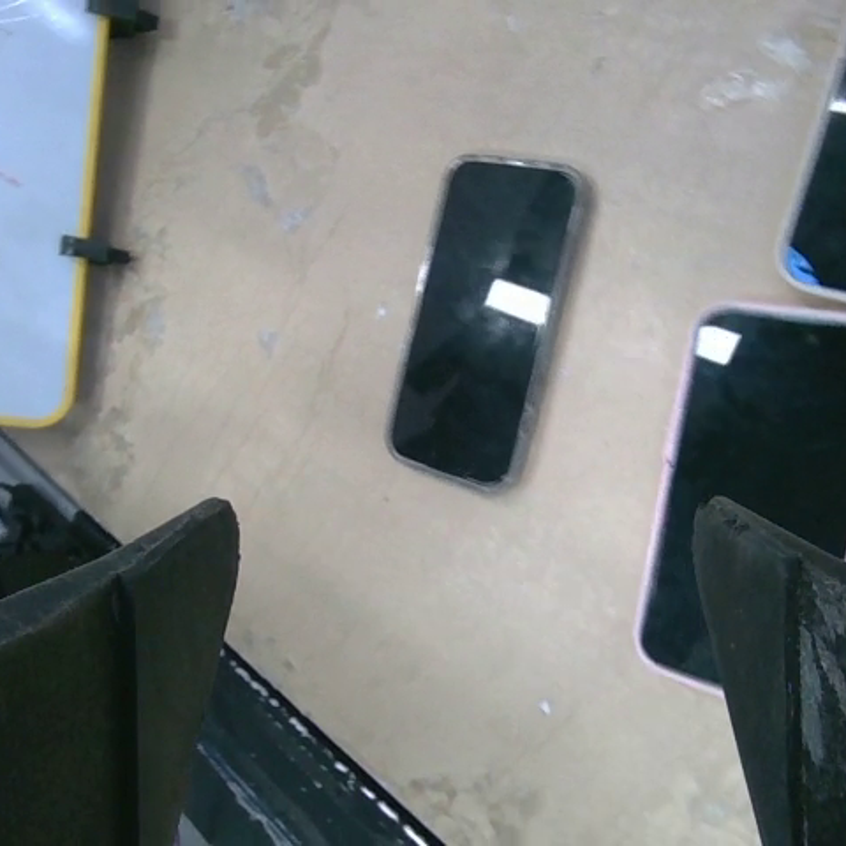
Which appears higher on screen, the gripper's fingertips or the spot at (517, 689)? The gripper's fingertips.
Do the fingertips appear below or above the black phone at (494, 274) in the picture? Below.
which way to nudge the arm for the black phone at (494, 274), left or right Right.
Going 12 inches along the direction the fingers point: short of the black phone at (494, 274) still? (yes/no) no
